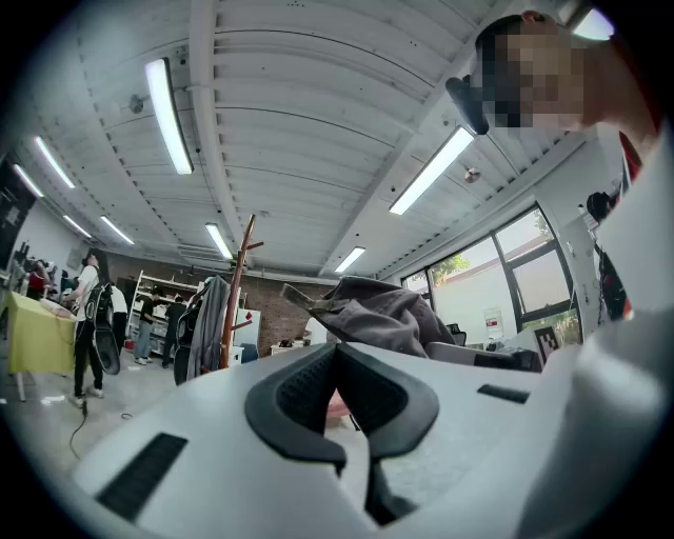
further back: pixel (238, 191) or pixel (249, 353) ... pixel (249, 353)
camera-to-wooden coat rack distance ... 0.6 m
